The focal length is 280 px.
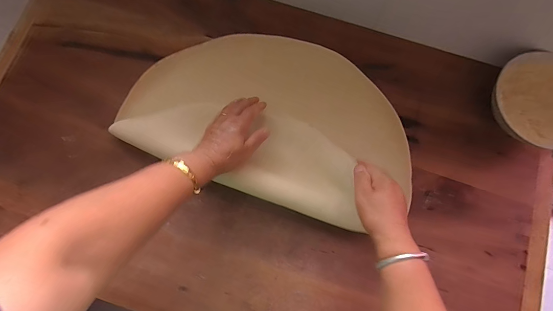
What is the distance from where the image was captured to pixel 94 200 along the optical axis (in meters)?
0.259

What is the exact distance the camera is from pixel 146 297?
0.442 m

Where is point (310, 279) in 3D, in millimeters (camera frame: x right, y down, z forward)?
(56, 199, 457)

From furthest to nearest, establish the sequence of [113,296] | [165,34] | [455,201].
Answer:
[165,34]
[455,201]
[113,296]

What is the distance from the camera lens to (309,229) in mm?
470

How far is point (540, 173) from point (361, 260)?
0.356 m

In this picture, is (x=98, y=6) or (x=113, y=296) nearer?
(x=113, y=296)

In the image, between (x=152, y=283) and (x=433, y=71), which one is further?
(x=433, y=71)

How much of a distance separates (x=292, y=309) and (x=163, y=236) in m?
0.235

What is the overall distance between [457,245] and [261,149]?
0.359 m

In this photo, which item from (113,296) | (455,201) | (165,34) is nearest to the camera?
(113,296)

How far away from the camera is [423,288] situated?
0.289 meters

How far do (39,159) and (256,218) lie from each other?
15.12 inches

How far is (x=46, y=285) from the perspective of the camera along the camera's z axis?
201mm

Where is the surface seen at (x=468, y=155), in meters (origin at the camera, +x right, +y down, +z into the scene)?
(0.336, 0.000, 0.497)

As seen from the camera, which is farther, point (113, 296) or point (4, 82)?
point (4, 82)

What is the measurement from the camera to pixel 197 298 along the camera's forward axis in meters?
0.445

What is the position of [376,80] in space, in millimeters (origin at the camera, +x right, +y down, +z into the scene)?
(189, -142, 535)

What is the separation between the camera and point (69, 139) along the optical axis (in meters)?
0.485

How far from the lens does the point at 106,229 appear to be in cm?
25.6

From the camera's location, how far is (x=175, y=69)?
498mm

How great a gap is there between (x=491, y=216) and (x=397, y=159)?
19.4cm

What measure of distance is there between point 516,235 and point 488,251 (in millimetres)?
54
